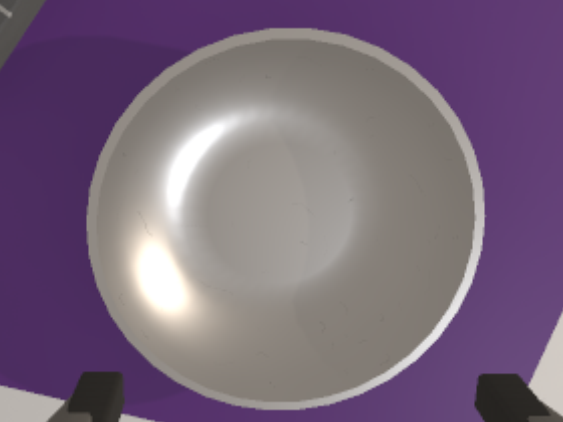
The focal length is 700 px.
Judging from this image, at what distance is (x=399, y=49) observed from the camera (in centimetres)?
23.4

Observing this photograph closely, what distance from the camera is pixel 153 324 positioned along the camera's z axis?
0.752 ft

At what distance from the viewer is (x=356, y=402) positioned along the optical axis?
26.6 cm

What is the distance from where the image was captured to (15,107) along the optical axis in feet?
0.746

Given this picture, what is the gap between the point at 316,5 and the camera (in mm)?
228

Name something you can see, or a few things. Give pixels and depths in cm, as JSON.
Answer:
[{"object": "bowl", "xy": [286, 218], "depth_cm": 24.1}]

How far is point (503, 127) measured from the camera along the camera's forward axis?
0.799 ft

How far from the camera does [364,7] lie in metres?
0.229
